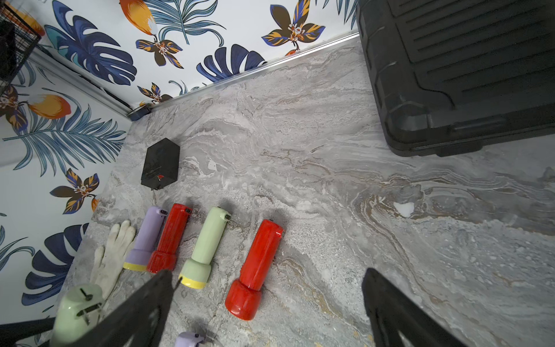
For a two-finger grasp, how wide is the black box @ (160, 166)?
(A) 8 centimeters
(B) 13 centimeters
A
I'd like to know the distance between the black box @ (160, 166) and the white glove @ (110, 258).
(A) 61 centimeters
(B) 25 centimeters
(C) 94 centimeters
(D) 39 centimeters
B
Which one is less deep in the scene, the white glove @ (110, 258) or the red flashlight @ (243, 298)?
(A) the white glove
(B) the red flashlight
B
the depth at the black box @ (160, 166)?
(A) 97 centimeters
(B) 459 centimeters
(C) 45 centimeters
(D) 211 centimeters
C
